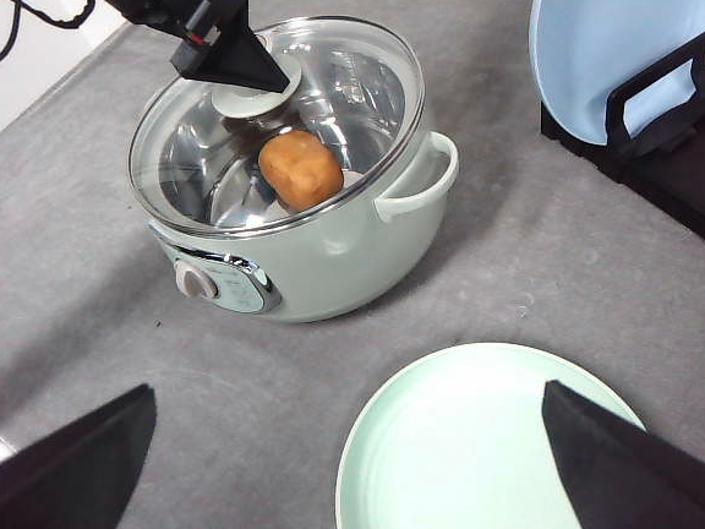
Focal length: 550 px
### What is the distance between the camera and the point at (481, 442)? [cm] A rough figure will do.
38 cm

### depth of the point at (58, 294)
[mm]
577 mm

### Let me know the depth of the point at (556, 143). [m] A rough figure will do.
0.52 m

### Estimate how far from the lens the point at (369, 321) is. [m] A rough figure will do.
0.46 m

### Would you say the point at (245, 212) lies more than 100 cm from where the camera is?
no

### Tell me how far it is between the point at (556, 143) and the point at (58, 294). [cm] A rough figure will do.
52 cm

